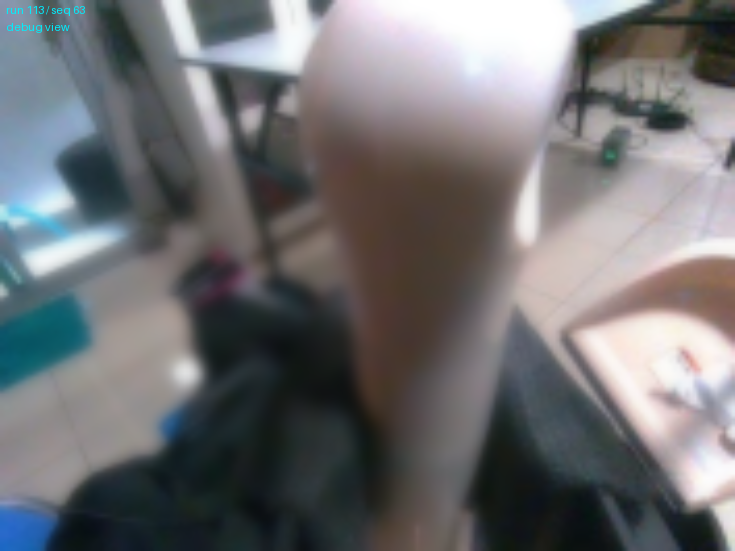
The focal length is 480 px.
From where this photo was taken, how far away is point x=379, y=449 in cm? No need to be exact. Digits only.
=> 6
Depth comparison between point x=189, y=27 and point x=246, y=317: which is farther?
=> point x=189, y=27
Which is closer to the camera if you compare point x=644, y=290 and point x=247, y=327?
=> point x=644, y=290
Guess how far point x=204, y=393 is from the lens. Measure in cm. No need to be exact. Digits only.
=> 81
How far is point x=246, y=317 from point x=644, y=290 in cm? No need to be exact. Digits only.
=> 64
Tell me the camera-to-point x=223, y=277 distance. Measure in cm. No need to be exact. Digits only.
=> 89
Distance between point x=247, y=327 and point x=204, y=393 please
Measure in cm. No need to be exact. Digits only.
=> 14
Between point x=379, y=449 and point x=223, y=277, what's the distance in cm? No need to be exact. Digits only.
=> 87
